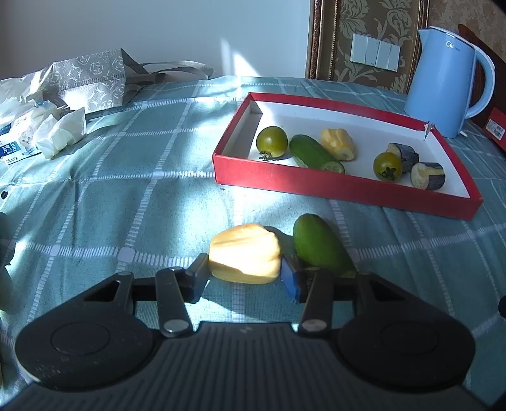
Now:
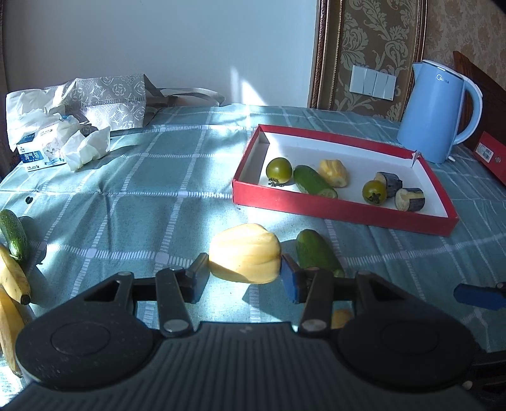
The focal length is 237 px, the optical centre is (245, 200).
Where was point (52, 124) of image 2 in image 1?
[27, 112]
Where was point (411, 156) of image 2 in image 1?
[424, 128]
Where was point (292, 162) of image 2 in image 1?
[288, 132]
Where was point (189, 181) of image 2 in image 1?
[167, 160]
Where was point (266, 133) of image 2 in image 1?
[258, 103]
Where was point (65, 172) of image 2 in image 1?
[40, 161]
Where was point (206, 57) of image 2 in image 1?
[194, 30]
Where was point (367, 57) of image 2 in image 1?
[368, 25]
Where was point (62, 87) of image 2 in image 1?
[39, 73]
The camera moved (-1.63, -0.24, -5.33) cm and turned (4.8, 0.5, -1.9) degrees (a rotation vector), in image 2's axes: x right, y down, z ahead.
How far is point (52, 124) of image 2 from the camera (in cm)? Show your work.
Same point in image 1: (27, 112)
Lens distortion: too large to triangulate
Estimated depth ≈ 32.5 cm
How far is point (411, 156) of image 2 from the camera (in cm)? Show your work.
Same point in image 1: (424, 128)
Lens distortion: too large to triangulate
Estimated depth ≈ 36.7 cm
